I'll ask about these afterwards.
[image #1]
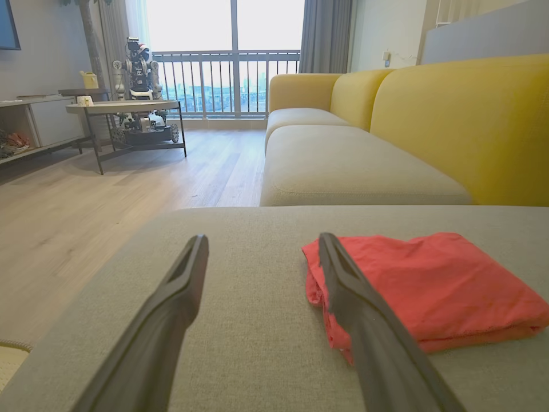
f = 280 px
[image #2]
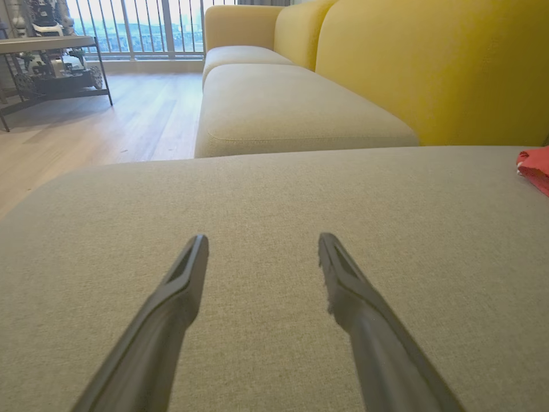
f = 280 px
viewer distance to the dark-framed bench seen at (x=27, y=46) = 1463 mm
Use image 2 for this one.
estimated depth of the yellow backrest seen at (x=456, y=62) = 653 mm
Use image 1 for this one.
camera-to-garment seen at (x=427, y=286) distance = 265 mm
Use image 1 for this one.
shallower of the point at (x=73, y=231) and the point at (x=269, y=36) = the point at (x=73, y=231)
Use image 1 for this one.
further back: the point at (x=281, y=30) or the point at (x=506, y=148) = the point at (x=281, y=30)
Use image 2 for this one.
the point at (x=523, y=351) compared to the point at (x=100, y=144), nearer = the point at (x=523, y=351)
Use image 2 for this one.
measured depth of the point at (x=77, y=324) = 187 mm
